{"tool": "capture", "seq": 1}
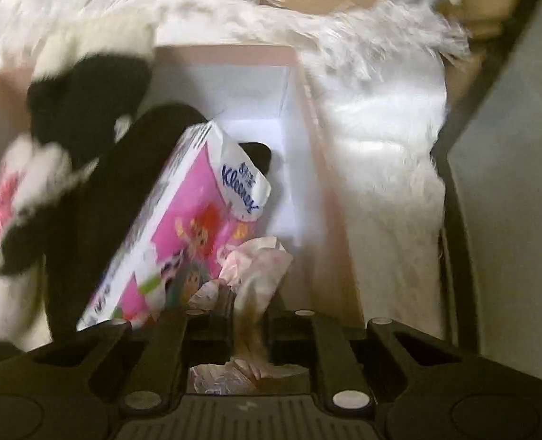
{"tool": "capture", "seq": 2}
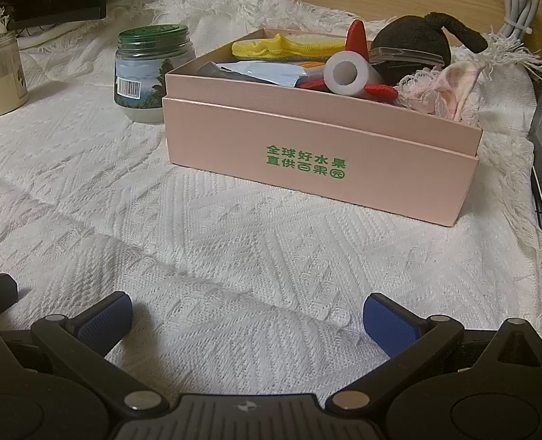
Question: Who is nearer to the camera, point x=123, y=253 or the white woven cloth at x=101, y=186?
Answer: Point x=123, y=253.

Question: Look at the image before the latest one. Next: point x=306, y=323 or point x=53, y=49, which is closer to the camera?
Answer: Point x=306, y=323.

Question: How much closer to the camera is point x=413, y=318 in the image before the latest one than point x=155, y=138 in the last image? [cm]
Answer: 9.1 centimetres.

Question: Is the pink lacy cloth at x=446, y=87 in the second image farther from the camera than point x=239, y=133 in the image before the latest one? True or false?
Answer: False.

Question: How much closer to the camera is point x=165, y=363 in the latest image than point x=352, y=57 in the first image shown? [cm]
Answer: 9.3 centimetres.

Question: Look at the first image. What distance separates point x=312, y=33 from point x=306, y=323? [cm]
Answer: 18.4 centimetres.

